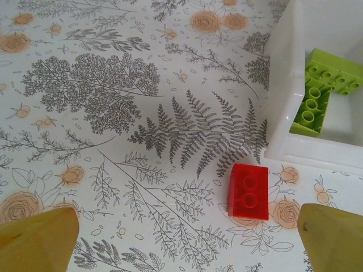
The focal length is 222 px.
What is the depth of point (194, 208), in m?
0.214
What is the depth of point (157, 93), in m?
0.256
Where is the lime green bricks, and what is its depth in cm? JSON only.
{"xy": [320, 91], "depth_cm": 24.8}
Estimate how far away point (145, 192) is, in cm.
21.7
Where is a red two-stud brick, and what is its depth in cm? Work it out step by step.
Position in the image: (248, 191)
Edges: (247, 218), (251, 165)
Size in pixels = √((251 - 247)² + (218 - 165)²) = 53 px
Real size ≈ 4.7 cm
Distance = focal length · real size / size in pixels = 222 · 4.7 / 53 = 19.7 cm
